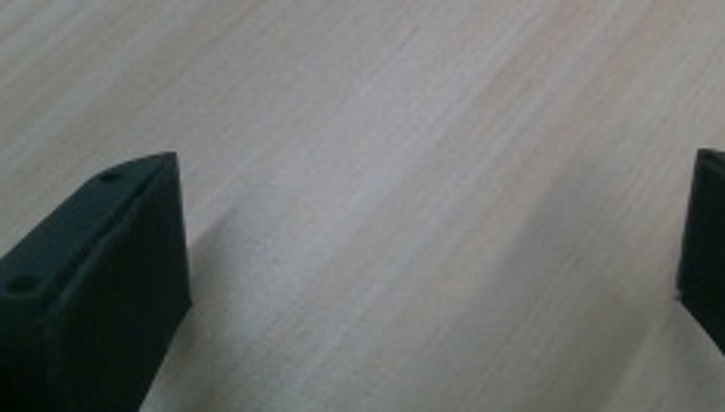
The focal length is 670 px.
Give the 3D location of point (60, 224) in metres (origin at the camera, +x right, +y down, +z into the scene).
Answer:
(-0.033, 0.002, 0.074)

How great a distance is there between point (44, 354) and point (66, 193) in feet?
0.200

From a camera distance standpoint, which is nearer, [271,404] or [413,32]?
[271,404]

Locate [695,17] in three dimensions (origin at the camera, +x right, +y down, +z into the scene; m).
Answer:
(0.069, -0.039, 0.135)

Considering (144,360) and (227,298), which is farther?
(227,298)

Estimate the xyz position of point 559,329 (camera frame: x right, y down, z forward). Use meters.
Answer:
(0.032, 0.020, 0.112)

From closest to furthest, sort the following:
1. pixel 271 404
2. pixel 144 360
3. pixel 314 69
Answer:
pixel 144 360 < pixel 271 404 < pixel 314 69

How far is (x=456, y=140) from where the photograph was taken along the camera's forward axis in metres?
0.123

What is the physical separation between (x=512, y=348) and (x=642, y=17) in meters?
0.074

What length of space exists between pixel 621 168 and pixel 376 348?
0.055 m

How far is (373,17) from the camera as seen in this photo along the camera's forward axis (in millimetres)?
132

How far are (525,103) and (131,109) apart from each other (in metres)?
0.074

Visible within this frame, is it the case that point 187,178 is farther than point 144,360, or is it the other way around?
point 187,178

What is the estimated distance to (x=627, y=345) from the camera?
0.366 feet

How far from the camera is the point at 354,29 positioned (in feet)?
0.429

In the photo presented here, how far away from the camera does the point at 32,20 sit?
129mm

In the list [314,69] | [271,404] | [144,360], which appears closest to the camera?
[144,360]

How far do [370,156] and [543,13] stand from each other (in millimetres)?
48

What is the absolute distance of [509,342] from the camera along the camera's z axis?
11.1cm

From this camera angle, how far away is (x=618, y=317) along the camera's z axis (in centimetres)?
11.3

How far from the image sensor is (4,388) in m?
0.064

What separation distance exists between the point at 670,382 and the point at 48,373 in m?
0.092

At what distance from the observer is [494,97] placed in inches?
4.99
